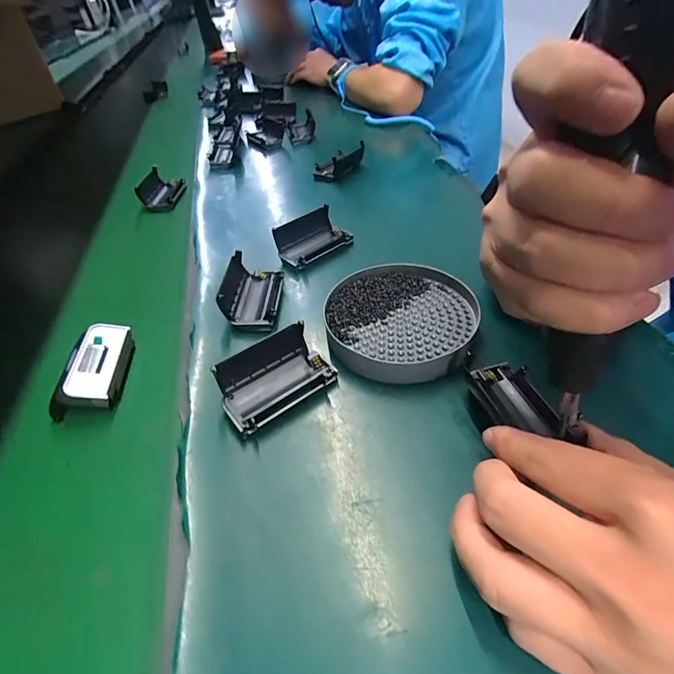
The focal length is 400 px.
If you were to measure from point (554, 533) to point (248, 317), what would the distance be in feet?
0.829

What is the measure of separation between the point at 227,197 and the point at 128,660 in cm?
46.3

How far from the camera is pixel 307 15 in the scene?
1.055 m

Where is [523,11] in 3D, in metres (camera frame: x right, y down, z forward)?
(0.403, -0.703, 0.862)

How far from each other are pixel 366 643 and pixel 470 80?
1.013 meters

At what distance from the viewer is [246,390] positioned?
10.50 inches

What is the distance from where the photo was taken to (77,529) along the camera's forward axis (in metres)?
0.256

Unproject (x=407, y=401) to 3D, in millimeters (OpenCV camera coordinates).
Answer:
(47, 43, 266)

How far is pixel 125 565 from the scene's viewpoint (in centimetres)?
26.0

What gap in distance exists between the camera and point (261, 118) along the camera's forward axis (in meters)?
0.724

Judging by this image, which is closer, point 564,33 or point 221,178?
point 221,178

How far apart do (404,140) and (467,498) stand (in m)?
0.683

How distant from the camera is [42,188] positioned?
103.7cm

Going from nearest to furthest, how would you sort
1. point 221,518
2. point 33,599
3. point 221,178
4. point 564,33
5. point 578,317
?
point 578,317
point 221,518
point 33,599
point 221,178
point 564,33

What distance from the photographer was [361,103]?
0.732 meters

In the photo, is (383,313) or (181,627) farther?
(383,313)

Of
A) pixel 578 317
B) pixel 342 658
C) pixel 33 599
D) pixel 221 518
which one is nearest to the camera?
pixel 578 317

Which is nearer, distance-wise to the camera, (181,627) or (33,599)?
(181,627)

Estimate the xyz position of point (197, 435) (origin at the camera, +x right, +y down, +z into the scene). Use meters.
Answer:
(-0.088, 0.062, 0.252)

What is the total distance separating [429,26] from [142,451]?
739 millimetres

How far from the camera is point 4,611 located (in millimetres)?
230

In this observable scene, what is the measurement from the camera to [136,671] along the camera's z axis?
0.234m
